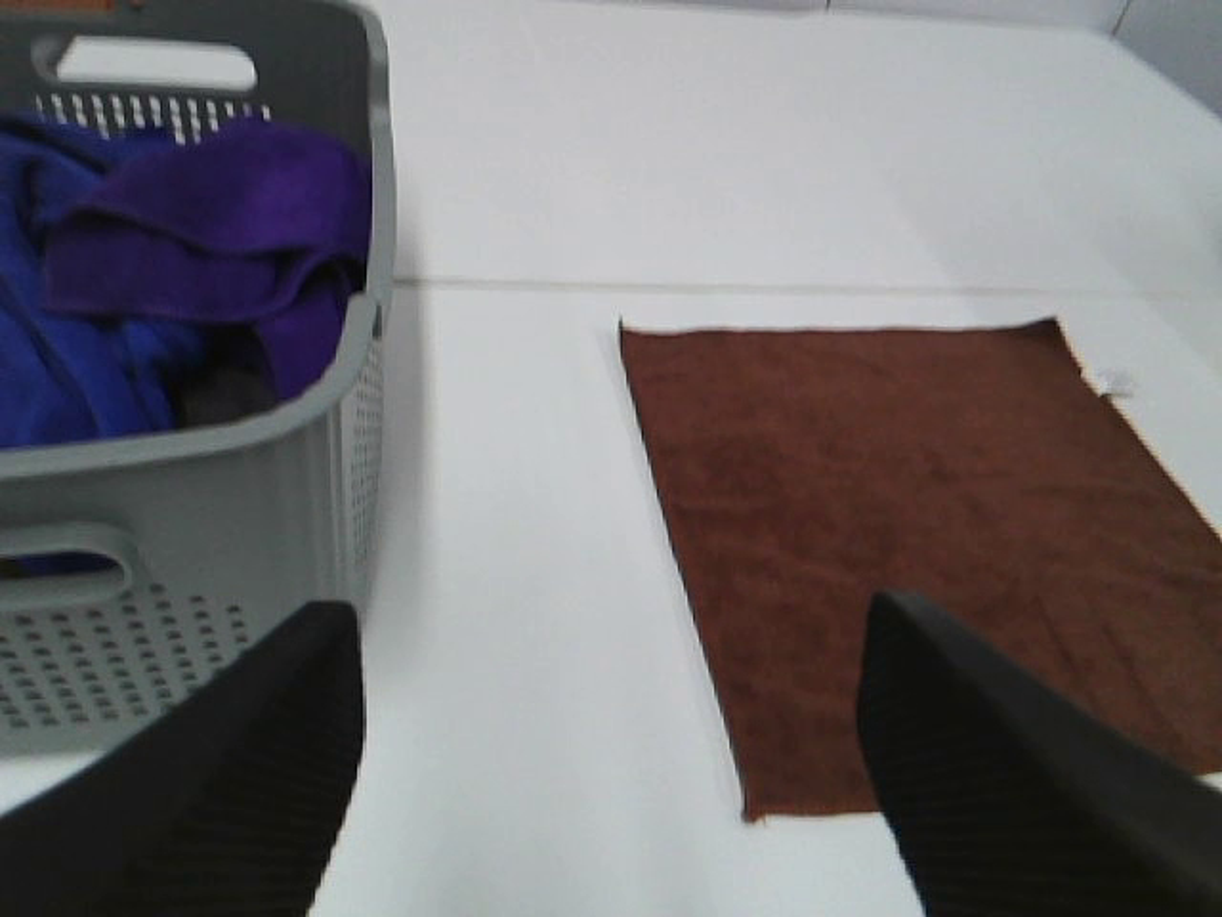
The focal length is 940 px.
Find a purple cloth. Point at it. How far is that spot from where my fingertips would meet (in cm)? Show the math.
Where the fingertips would meet: at (606, 664), depth ≈ 12.1 cm
Purple cloth: at (235, 228), depth ≈ 46.3 cm
Forward = object depth - fingertip depth = 46.3 - 12.1 = 34.2 cm
Right of the fingertips ≈ -18.1 cm
Down from the fingertips ≈ -12.4 cm
Distance = √(forward² + right² + down²) = √(34.2² + (-18.1)² + (-12.4)²) = 40.6 cm
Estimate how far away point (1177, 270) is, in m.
0.787
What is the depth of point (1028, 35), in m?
1.154
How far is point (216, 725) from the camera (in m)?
0.087
